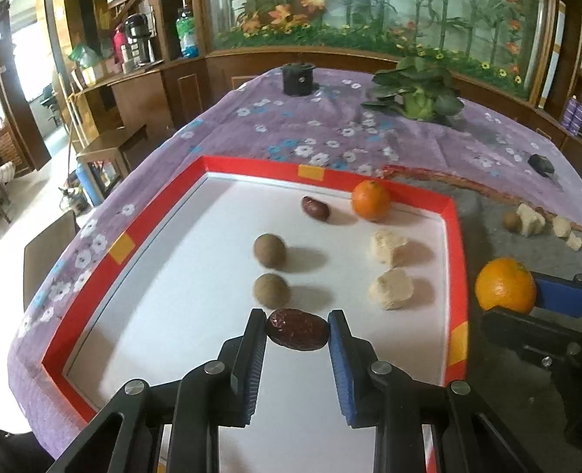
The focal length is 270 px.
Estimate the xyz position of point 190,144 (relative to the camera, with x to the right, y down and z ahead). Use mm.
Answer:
(-140, -129, 338)

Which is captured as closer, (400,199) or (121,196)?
(400,199)

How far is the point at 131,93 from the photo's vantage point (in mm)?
1161

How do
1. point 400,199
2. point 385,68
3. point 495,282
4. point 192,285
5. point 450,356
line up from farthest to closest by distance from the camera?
point 385,68 > point 400,199 > point 192,285 > point 450,356 > point 495,282

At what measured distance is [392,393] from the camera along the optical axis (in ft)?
0.202

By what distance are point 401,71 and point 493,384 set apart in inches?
16.70

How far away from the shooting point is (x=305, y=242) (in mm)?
210

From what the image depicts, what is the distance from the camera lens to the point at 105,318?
0.166m

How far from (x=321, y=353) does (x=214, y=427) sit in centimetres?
10.2

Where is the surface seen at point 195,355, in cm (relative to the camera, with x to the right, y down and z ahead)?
(-6.1, 7.4, 14.9)

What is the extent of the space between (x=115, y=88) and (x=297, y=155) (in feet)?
5.017

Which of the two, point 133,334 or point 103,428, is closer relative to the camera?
point 103,428

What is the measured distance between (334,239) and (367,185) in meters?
0.052

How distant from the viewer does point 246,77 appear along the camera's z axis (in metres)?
1.205

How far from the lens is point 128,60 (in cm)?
111.2

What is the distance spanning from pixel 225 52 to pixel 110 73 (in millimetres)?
879

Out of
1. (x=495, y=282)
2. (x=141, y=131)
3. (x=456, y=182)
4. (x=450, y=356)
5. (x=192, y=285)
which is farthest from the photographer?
(x=141, y=131)

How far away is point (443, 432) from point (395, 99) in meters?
0.476

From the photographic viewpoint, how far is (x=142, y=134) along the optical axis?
1149 mm

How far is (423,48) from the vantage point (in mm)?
938

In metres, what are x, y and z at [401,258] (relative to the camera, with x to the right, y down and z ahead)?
(0.081, 0.015, 0.185)

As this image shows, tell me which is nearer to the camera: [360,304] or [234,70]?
[360,304]

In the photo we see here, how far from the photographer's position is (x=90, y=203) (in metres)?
1.422
